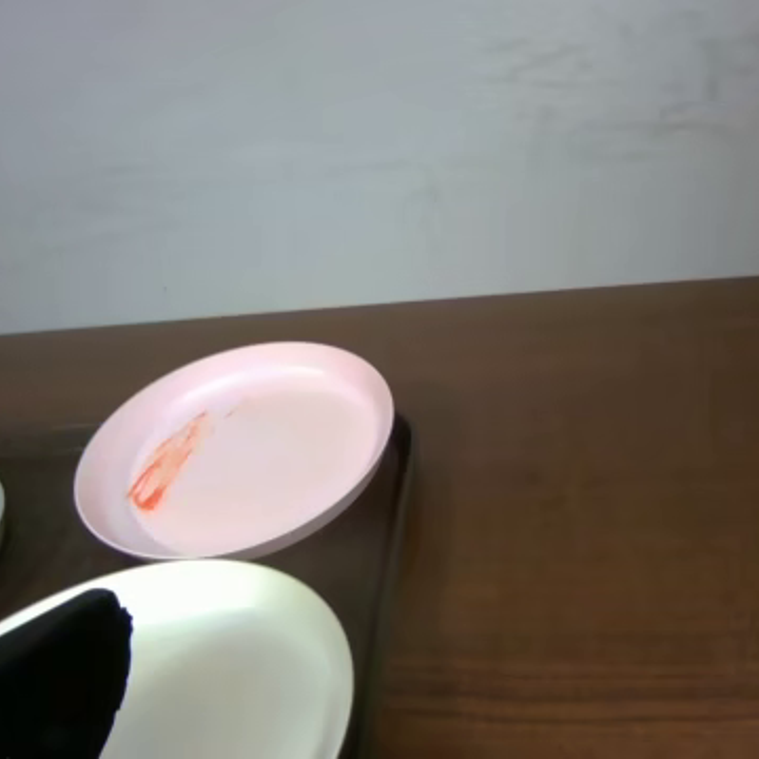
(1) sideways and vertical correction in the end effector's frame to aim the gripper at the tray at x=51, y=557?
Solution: 0.223 m to the left / 0.176 m down.
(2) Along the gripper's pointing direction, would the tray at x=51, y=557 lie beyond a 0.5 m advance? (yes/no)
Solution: No.
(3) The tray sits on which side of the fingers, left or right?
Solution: Left.
